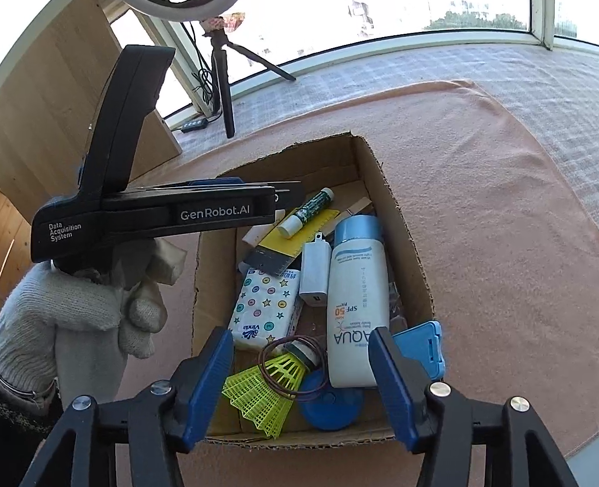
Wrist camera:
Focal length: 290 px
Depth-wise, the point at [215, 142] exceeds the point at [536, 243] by 0.27 metres.
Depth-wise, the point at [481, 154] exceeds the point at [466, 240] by 0.04 metres.
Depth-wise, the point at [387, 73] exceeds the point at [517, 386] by 0.29 metres.
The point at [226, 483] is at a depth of 0.18 metres.
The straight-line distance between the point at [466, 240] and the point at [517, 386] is 0.14 metres.
